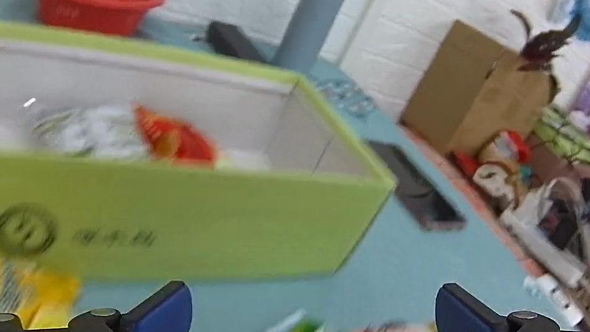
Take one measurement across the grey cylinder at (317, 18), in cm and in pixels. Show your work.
Actual size ≈ 5.7 cm
Opposite edges: (295, 8), (332, 25)
Size in pixels = √((332 - 295)² + (25 - 8)²) = 41 px
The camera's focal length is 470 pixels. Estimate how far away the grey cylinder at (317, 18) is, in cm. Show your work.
Distance from the camera = focal length × actual size / size in pixels = 470 × 5.7 / 41 = 65.3 cm
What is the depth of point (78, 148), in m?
0.27
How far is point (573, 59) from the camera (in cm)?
117.7
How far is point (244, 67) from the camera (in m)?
0.39
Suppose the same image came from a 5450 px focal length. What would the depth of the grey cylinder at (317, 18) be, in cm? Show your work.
Distance from the camera = focal length × actual size / size in pixels = 5450 × 5.7 / 41 = 757.7 cm
